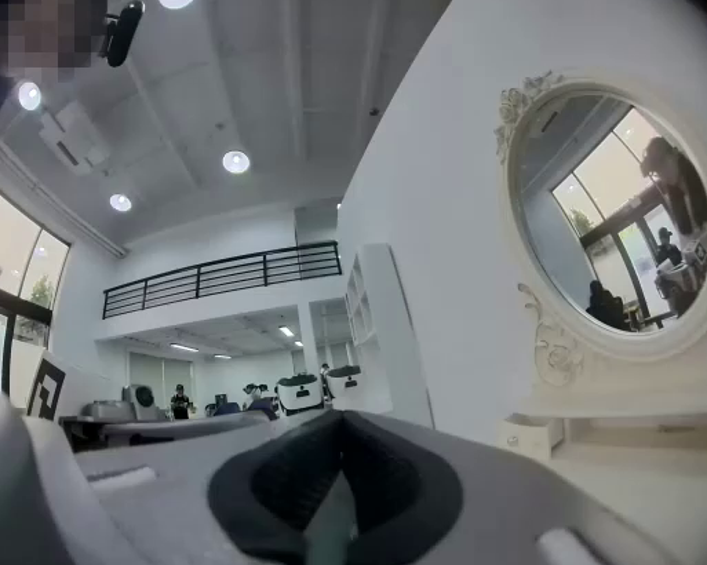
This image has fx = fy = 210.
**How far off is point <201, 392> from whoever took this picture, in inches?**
Approx. 212.4 inches.

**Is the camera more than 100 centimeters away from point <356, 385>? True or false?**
True.

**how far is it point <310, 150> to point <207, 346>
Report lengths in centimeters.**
Approx. 571.2 centimeters.

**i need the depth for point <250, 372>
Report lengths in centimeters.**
Approx. 592.9 centimeters.

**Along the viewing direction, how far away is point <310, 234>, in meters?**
Approx. 4.768 meters.

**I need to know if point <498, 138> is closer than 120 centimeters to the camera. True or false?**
True.

